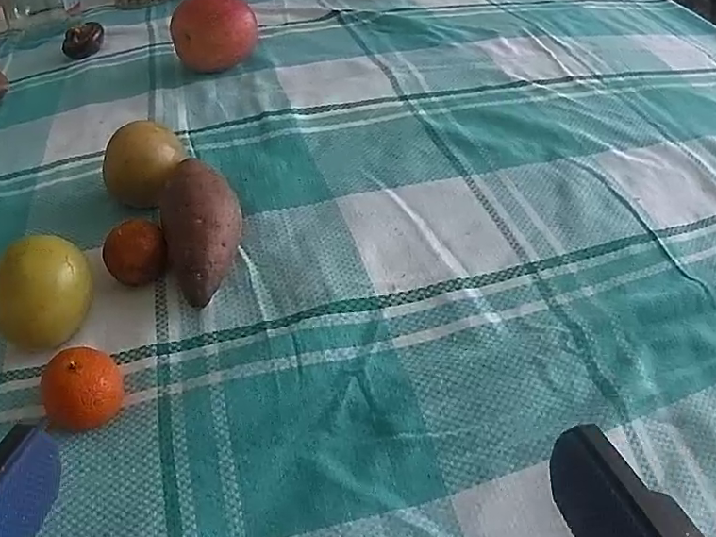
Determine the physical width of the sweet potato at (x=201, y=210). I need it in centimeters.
Best guess: 3.7 cm.
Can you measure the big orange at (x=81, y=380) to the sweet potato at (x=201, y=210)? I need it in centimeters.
About 9.6 cm, straight-line.
